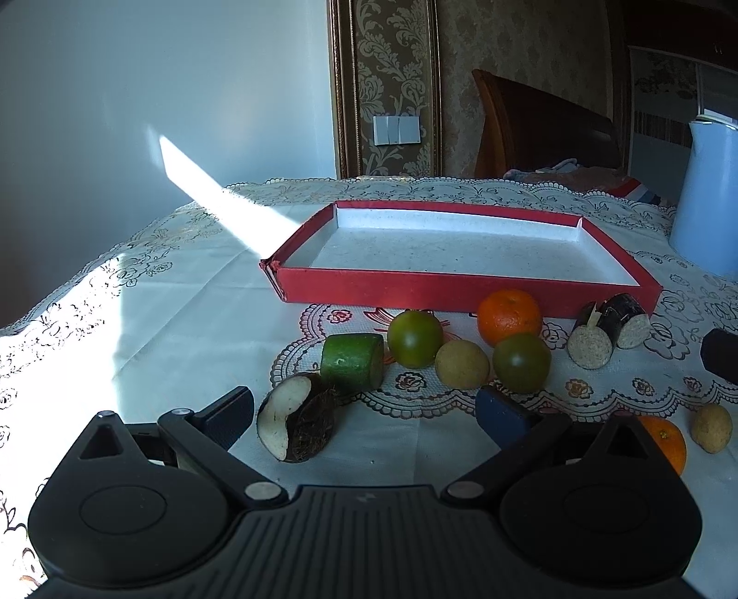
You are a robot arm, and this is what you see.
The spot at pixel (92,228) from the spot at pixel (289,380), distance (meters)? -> 0.861
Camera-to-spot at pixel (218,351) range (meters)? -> 0.219
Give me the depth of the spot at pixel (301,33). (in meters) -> 0.702
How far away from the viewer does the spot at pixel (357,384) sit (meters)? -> 0.176
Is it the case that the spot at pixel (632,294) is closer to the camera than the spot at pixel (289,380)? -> no
